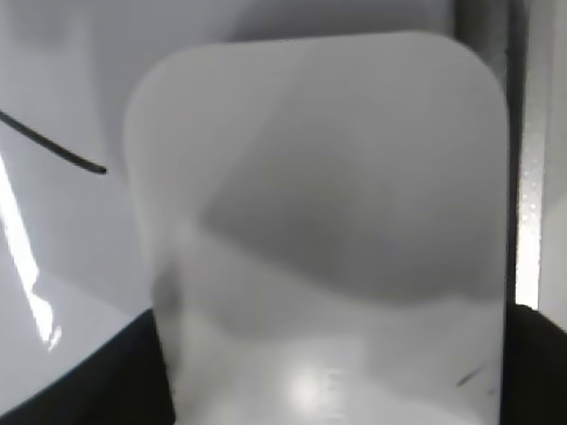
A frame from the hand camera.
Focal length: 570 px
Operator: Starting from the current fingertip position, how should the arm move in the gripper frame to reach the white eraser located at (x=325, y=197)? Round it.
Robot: left: 0.00 m, then up: 0.04 m, then back: 0.01 m
